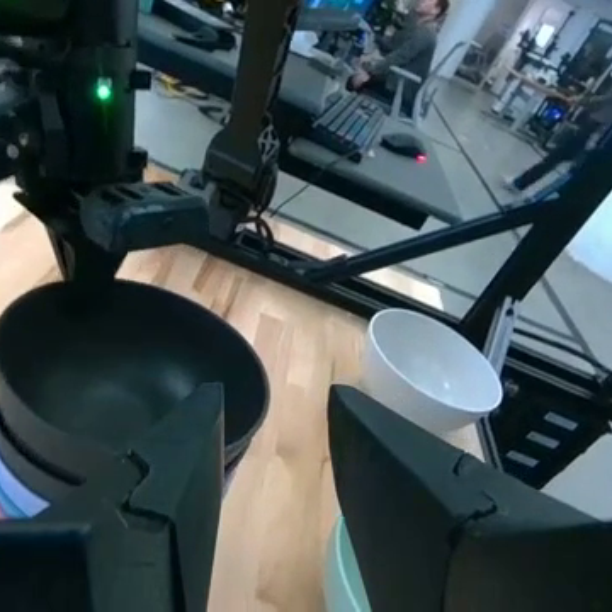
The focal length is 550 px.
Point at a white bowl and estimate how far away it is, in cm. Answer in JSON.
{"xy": [413, 342], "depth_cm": 61.2}
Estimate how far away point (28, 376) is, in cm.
30.4
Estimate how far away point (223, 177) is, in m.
0.641
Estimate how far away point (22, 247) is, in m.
0.602
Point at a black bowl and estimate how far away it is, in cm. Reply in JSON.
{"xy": [99, 362], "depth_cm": 34.3}
